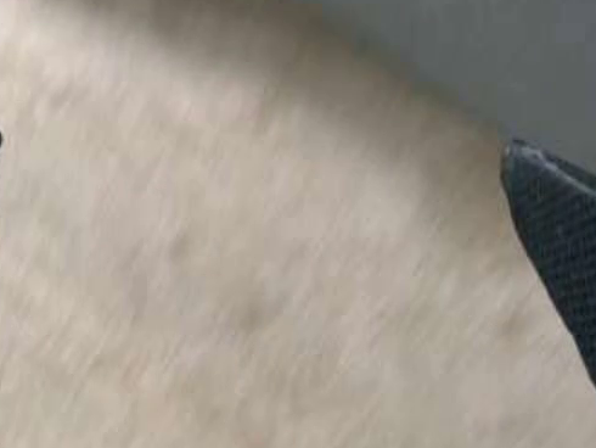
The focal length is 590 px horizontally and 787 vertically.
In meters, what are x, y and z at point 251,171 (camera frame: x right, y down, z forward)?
(-0.040, -0.034, 0.506)

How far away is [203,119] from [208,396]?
0.21 m

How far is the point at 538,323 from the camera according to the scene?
444 millimetres

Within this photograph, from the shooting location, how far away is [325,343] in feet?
1.39

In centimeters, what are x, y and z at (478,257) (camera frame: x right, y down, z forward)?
(13.3, 1.8, 46.9)

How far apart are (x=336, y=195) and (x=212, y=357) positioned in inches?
5.85

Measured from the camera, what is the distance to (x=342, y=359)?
1.374 ft

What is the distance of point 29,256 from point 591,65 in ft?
1.49

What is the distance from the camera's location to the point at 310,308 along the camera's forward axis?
43.8 cm

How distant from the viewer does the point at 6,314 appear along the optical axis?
1.390 feet

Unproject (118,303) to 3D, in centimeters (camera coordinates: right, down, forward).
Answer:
(-13.3, 4.5, 43.3)

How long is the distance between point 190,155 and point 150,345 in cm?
14.7

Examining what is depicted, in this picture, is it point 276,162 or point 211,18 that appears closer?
point 276,162

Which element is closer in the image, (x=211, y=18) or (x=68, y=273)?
(x=68, y=273)

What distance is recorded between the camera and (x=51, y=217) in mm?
473

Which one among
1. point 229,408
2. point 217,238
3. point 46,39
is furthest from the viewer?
point 46,39

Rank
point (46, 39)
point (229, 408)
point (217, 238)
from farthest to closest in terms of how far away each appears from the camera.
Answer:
1. point (46, 39)
2. point (217, 238)
3. point (229, 408)

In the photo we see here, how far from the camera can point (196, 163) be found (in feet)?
1.67

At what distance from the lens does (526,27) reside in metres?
0.50

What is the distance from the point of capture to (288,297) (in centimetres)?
44.3

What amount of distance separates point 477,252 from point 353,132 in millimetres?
131

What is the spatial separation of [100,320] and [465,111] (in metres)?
0.35

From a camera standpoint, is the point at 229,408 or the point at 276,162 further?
the point at 276,162
